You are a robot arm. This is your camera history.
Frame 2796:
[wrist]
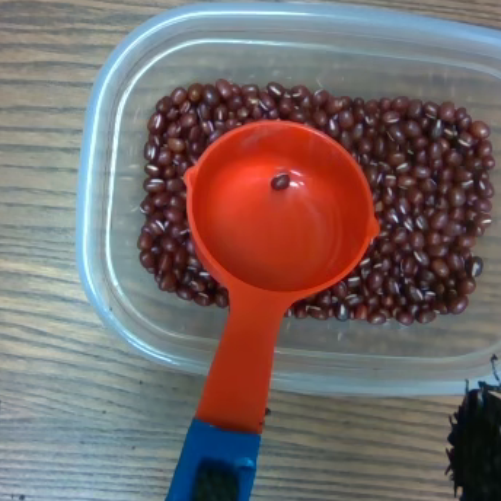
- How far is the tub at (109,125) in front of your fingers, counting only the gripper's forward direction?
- Only counting the approach direction, the tub at (109,125) is forward of the fingertip plane by 8 centimeters.
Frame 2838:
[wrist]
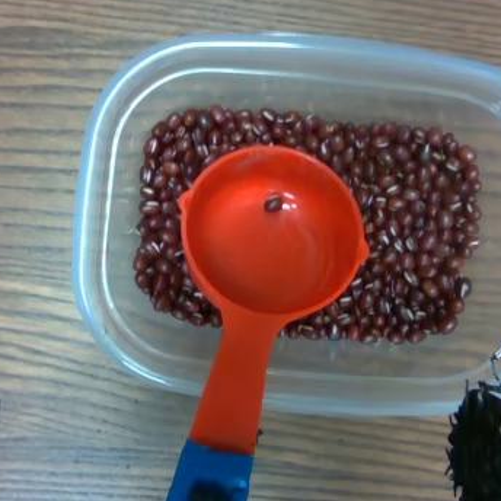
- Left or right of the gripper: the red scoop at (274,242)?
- The red scoop at (274,242) is positioned to the gripper's right.
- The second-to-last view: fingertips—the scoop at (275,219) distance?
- The scoop at (275,219) is located 9 centimeters from the end effector's fingertips.
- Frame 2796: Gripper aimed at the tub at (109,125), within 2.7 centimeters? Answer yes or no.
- No
